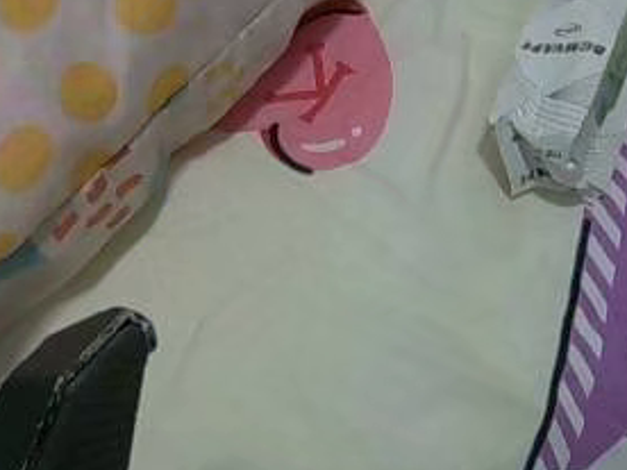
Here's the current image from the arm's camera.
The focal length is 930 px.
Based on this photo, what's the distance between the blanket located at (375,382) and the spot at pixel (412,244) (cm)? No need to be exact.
4
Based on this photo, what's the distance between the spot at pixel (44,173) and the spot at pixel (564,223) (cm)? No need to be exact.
15
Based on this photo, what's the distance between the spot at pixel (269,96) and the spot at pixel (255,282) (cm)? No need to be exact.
7
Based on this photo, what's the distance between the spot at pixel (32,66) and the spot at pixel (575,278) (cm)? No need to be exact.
16
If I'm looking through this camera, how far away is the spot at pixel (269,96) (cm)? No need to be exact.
31
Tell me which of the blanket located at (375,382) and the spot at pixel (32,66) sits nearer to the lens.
spot at pixel (32,66)
